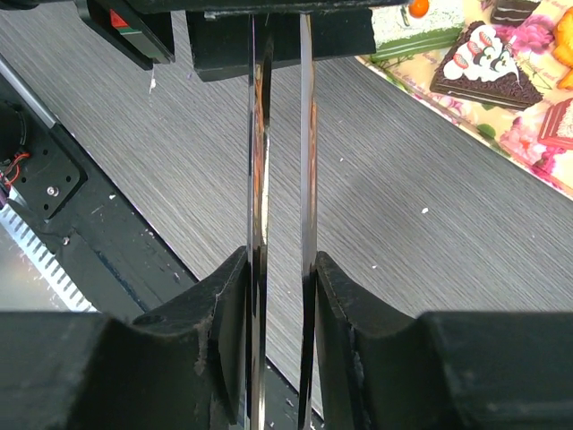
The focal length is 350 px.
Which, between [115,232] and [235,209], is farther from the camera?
[115,232]

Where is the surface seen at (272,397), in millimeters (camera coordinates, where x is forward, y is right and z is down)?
(317, -14, 166)

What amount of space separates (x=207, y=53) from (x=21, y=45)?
35.4 centimetres

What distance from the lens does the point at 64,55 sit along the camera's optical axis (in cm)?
35.9

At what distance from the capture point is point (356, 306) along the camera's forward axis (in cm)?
8.5

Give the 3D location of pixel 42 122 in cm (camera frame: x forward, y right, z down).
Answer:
(36.4, -25.7, -9.7)

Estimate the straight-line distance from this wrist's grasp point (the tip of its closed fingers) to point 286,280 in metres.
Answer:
0.17

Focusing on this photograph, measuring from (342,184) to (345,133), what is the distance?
0.04m

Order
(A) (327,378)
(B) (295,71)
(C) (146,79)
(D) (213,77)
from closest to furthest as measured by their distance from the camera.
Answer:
(A) (327,378) → (D) (213,77) → (B) (295,71) → (C) (146,79)

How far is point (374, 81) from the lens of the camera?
29.0 cm

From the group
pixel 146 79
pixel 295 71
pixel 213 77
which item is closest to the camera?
pixel 213 77

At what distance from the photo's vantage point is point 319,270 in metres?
0.12

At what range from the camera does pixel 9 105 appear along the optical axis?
35.1 cm

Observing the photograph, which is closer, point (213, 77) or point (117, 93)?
point (213, 77)

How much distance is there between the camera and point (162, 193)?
1.108 ft

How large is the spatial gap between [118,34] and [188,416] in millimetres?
112

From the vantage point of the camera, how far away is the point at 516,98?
23.8cm

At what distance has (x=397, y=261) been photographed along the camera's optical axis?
0.29m

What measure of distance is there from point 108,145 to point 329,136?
0.22 metres

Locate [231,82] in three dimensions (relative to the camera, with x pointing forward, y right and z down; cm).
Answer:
(31.9, -5.2, -12.0)

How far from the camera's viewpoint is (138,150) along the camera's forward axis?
342 millimetres

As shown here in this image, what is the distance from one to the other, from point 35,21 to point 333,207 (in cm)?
36.9

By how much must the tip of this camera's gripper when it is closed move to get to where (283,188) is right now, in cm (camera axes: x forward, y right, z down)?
(16.1, -0.1, -4.1)

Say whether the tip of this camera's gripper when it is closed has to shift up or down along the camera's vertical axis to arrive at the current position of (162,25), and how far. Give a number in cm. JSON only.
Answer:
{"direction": "up", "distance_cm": 8.3}

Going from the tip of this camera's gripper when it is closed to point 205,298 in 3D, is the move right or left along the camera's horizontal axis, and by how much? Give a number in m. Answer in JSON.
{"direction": "left", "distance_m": 0.018}

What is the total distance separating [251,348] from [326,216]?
189 mm
